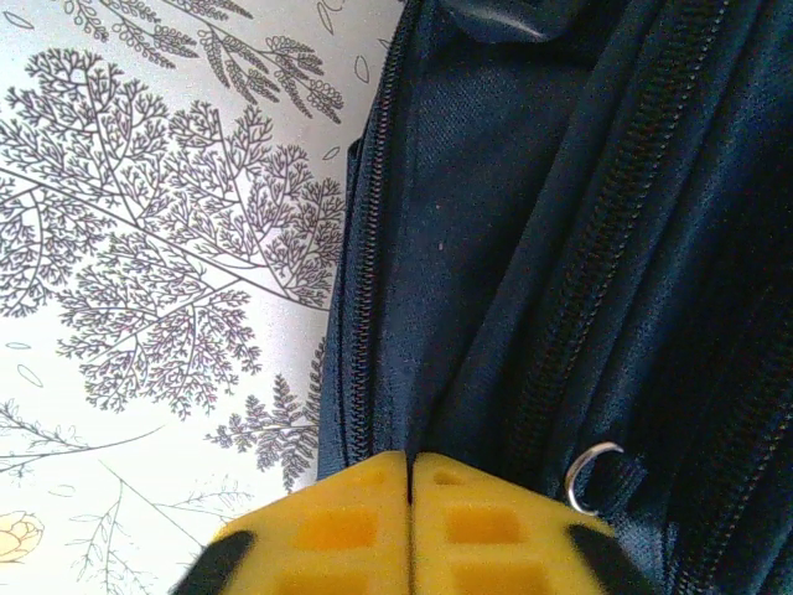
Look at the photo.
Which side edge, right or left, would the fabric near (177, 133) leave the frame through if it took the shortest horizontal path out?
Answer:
Left.
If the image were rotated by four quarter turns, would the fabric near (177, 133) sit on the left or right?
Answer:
Left.
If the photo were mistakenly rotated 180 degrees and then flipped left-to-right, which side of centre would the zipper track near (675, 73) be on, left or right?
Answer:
Right.
